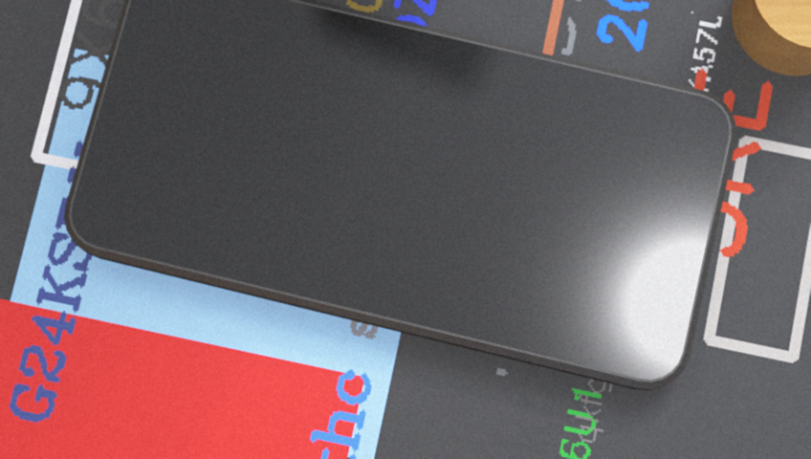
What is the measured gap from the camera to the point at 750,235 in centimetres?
32.9

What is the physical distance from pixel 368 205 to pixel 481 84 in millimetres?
37

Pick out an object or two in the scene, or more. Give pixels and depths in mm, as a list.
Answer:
- phone (408, 181): 324 mm

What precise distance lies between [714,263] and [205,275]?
0.12 metres

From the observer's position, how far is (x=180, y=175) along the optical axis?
32.5 centimetres

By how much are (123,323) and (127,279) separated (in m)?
0.01

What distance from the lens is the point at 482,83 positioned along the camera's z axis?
0.33 m

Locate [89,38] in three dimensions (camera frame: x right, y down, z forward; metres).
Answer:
(-0.074, -0.045, 0.340)

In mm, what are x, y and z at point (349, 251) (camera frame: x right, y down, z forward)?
(-12, 5, 322)

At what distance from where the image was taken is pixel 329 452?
1.059ft

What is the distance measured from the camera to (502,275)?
0.32 metres

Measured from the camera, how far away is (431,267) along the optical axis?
12.64 inches

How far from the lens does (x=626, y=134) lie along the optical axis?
0.33m

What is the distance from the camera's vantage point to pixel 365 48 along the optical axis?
33.0cm

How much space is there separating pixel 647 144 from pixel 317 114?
0.07m
